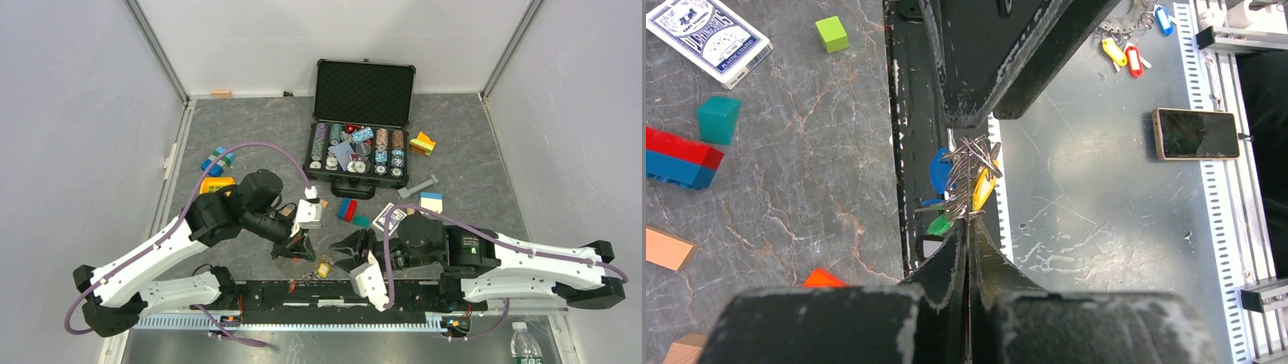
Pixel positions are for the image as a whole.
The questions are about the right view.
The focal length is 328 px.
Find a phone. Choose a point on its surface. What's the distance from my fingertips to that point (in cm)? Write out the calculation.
Where the fingertips would meet: at (967, 223), depth ≈ 14.9 cm
Phone: at (1197, 133), depth ≈ 50.2 cm
Ahead = object depth - fingertip depth = 50.2 - 14.9 = 35.3 cm
Right of the fingertips ≈ 35.1 cm
Down from the fingertips ≈ -9.6 cm
Straight-line distance = √(ahead² + right² + down²) = √(35.3² + 35.1² + (-9.6)²) = 50.7 cm
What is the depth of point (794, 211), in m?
0.342
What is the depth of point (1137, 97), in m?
0.492
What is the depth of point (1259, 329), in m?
0.504
